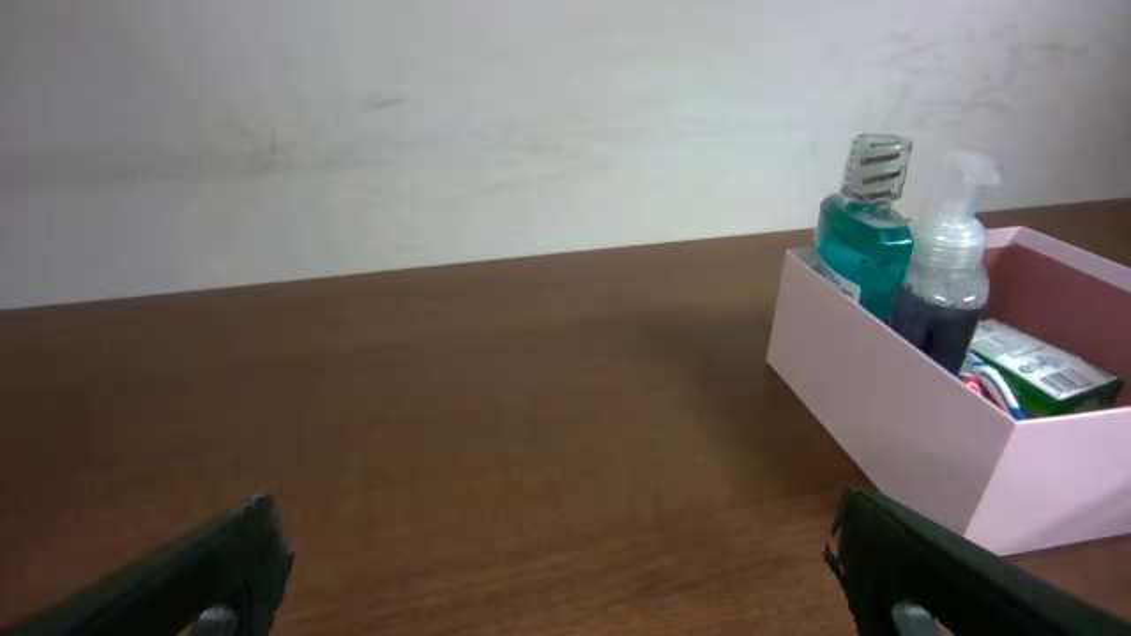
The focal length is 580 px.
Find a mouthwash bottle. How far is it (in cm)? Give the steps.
Pixel: (861, 228)
Edges: (863, 135), (863, 304)
Size in pixels = 304 - 135 = 169 px
True size ~ 9.8 cm
Depth = focal length * true size / size in pixels = 580 * 9.8 / 169 = 33.6 cm
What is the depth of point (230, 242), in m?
0.57
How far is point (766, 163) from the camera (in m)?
0.64
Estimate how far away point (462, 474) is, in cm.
34.8
